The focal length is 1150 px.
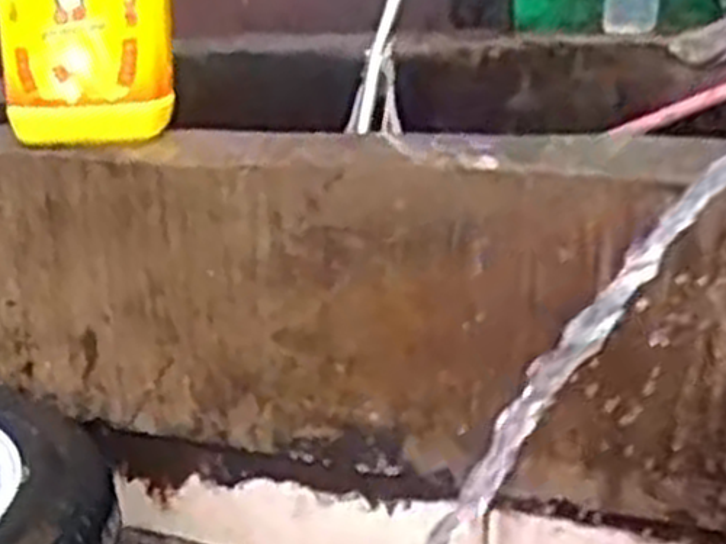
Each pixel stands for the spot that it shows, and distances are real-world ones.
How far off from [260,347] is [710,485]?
18.36 inches

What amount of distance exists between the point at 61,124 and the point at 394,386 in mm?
464

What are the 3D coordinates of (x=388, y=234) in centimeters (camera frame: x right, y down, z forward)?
(2.0, -3.6, 120.3)

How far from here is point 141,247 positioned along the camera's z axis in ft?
4.313

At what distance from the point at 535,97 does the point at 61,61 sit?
0.724m

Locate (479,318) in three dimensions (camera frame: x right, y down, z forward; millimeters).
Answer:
(110, 49, 1223)

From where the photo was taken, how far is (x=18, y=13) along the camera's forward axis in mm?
1258

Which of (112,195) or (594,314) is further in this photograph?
(112,195)

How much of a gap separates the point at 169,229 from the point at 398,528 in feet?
1.399

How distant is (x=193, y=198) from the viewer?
127.0 centimetres

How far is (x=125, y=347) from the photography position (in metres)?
1.363

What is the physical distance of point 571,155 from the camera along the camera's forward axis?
1200 millimetres

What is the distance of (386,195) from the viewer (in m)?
1.192

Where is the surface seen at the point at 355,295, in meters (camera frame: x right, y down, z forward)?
(-0.012, 0.025, 1.235)

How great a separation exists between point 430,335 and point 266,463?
0.843ft

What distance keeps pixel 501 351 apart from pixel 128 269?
16.72 inches

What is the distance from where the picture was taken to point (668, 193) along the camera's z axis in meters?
1.105

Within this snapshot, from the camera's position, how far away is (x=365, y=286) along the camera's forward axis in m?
1.230

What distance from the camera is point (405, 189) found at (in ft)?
3.895
